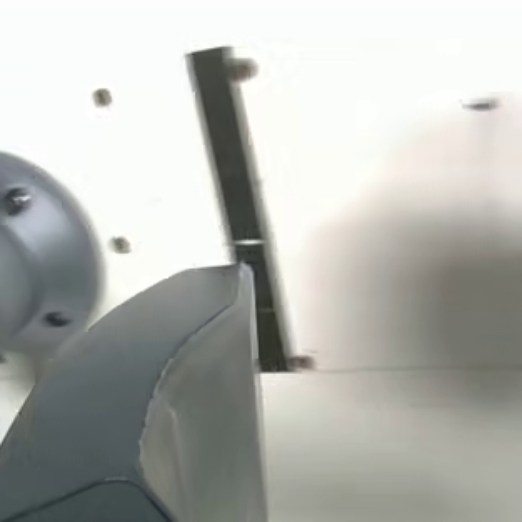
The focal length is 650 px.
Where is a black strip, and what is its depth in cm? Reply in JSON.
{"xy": [220, 107], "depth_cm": 26.4}
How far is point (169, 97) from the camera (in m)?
0.27
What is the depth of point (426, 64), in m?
0.24
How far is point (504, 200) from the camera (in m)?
0.26
